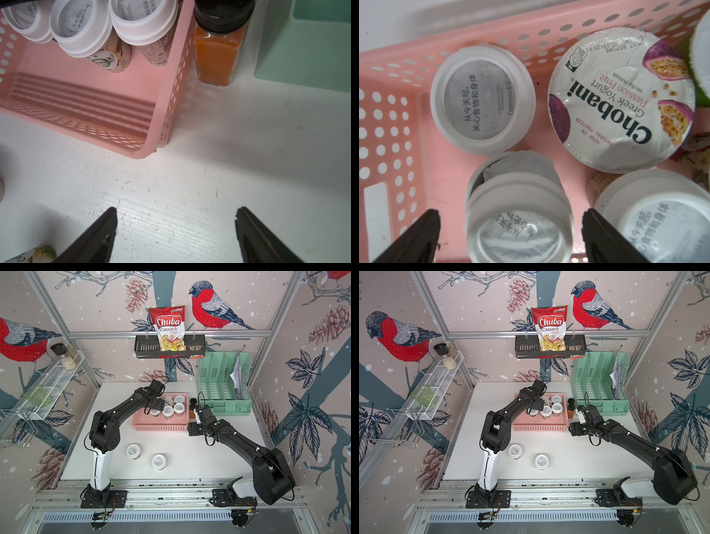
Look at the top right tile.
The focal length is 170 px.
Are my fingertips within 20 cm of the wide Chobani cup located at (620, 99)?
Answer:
Yes
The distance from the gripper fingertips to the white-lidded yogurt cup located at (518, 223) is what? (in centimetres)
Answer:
1.0
